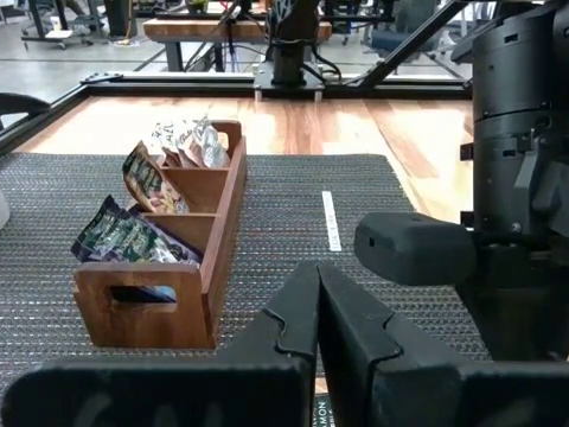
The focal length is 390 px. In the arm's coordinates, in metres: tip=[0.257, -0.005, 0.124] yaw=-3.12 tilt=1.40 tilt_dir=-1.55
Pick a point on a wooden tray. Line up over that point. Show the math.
Wooden tray: at (184, 242)
Spot straight below the gripper: below the image
Gap right in the image: about -0.093 m
Gap up in the image: about 0.172 m
Image right, in the arm's axes = (cos(yaw), sin(yaw)) = (cos(-3.12), sin(-3.12)) = (-1.000, -0.022)
Image up, in the arm's axes = (-sin(yaw), cos(yaw)) = (0.022, -1.000)
Move = gap right * image right + gap up * image up = -0.093 * (-1.000, -0.022) + 0.172 * (0.022, -1.000) = (0.097, -0.170) m
New position = tip + move = (0.257, -0.005) + (0.097, -0.170) = (0.354, -0.175) m
Distance to move = sqrt(0.097^2 + (-0.170)^2) = 0.196 m
Lined up before the move (within 0.02 m)? 0.196 >= 0.02, so no
